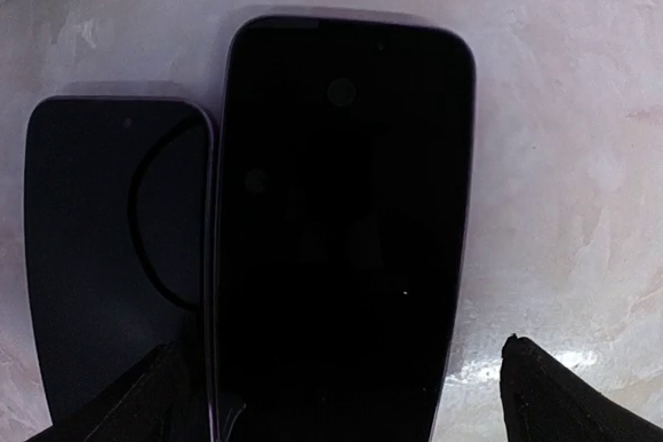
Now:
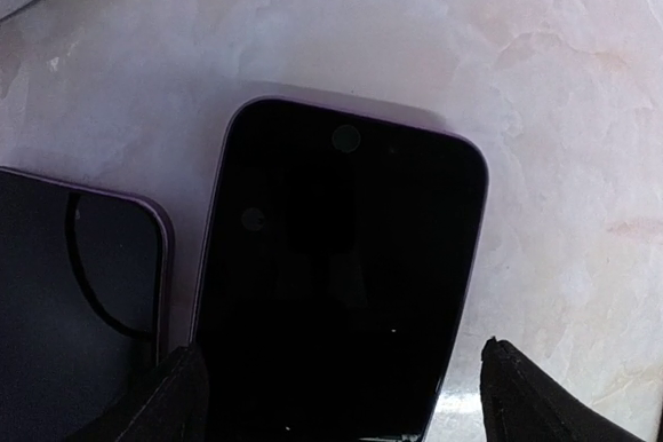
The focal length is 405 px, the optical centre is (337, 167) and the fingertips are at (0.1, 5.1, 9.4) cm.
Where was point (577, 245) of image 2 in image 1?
[599, 128]
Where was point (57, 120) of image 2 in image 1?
[106, 54]
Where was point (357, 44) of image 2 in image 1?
out of view
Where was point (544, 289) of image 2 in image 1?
[572, 170]
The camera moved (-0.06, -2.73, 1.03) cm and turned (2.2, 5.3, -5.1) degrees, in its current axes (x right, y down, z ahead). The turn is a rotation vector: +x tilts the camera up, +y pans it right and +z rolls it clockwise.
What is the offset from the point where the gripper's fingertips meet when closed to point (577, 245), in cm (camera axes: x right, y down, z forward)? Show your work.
Same point in image 1: (599, 128)
Lens distortion: too large to triangulate
Depth by eye ≈ 11.9 cm
Right of the camera ≈ 8.2 cm
Down from the camera ≈ 2.6 cm
From the fingertips = (right, down, depth) − fingertips = (8.2, 2.6, 11.9) − (0.1, 5.1, 9.4) = (8.1, -2.5, 2.5) cm
If I closed now, would that point be between the fingertips? no
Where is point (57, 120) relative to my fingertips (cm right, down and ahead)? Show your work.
Same point in image 1: (106, 54)
Lens distortion: too large to triangulate
Depth by eye ≈ 10.2 cm
Right of the camera ≈ -8.5 cm
Down from the camera ≈ -1.4 cm
From the fingertips = (right, down, depth) − fingertips = (-8.5, -1.4, 10.2) − (0.1, 5.1, 9.4) = (-8.6, -6.5, 0.8) cm
If I closed now, would that point be between the fingertips? no
